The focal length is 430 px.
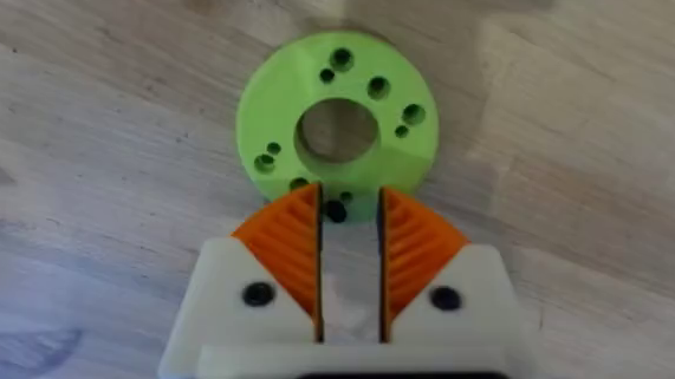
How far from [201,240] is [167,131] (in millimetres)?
62

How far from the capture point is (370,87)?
18.6cm

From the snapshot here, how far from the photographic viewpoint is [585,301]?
0.828ft

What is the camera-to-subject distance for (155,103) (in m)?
0.202

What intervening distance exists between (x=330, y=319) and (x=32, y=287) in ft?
0.556

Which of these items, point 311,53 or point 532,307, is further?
point 532,307

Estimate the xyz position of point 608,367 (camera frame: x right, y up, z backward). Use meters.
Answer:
(0.173, -0.114, -0.275)

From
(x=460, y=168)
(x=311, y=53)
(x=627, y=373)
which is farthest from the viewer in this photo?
(x=627, y=373)

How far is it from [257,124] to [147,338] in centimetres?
15.8

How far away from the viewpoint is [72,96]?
0.658ft

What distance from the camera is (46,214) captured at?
0.745ft

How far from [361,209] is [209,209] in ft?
0.261

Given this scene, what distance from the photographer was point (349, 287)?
0.247 m

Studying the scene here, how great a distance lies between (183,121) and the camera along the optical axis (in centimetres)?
20.6

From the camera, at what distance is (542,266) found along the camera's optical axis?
0.242 m

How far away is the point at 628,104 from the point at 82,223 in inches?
11.02

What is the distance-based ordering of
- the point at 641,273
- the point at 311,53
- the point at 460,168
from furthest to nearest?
the point at 641,273 → the point at 460,168 → the point at 311,53

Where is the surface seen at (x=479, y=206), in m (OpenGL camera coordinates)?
(0.074, -0.009, -0.225)

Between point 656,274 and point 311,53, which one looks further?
point 656,274

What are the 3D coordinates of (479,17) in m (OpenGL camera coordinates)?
(0.062, 0.075, -0.186)

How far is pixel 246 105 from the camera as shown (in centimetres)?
19.2

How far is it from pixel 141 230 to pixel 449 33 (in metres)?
0.183
